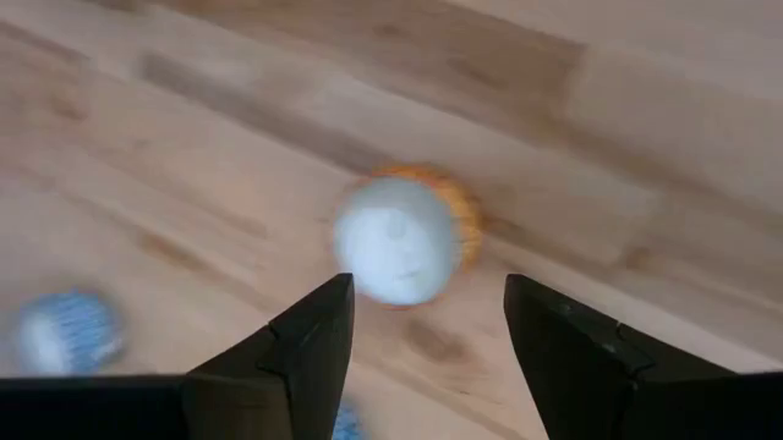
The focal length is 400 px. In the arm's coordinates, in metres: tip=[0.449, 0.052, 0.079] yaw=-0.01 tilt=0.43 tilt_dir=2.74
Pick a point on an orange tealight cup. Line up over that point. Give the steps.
Orange tealight cup: pixel (410, 237)
Spot straight below the gripper: (490, 228)
Error right in the image ≈ -0.027 m
Error up in the image ≈ 0.001 m
Image right, in the arm's axes = (cos(yaw), sin(yaw)) = (cos(-0.01), sin(-0.01)) = (1.000, -0.010)
Image up, in the arm's axes = (-sin(yaw), cos(yaw)) = (0.010, 1.000)
Move = error right * image right + error up * image up = -0.027 * (1.000, -0.010) + 0.001 * (0.010, 1.000) = (-0.027, 0.001) m
Target = tip + move = (0.449, 0.052) + (-0.027, 0.001) = (0.422, 0.053) m
Length of the move = sqrt((-0.027)^2 + 0.001^2) = 0.027 m
Lined up already (within 0.02 m)? 0.027 >= 0.02, so no
